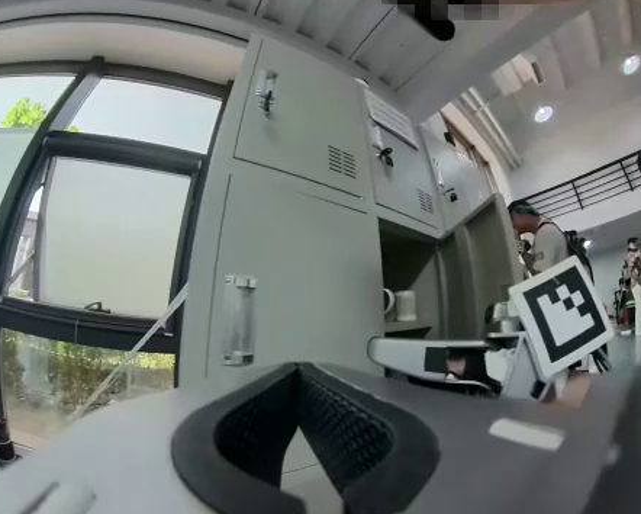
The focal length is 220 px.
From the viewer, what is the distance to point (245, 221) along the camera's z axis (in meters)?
0.28

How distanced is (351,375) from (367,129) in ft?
1.86

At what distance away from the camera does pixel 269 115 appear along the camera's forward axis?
34.8cm

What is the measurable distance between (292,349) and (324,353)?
0.171ft

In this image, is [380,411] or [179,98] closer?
[380,411]

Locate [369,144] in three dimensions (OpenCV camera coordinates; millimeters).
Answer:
(119, -269, 488)

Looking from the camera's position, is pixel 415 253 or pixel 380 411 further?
pixel 415 253

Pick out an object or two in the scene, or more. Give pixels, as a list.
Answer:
- tall dark-framed window (58,253)

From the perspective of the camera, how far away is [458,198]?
736mm

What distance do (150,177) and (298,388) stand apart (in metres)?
1.20

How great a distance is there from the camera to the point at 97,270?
673mm

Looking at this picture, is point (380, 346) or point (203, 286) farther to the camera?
point (203, 286)

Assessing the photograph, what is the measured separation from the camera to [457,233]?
0.47 metres

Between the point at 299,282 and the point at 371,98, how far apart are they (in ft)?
2.02

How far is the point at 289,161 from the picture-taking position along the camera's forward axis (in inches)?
13.65

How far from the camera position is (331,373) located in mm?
95

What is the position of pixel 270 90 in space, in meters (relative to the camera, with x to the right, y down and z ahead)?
(-0.090, -0.317, 0.350)

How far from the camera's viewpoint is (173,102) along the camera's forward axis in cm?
98.4
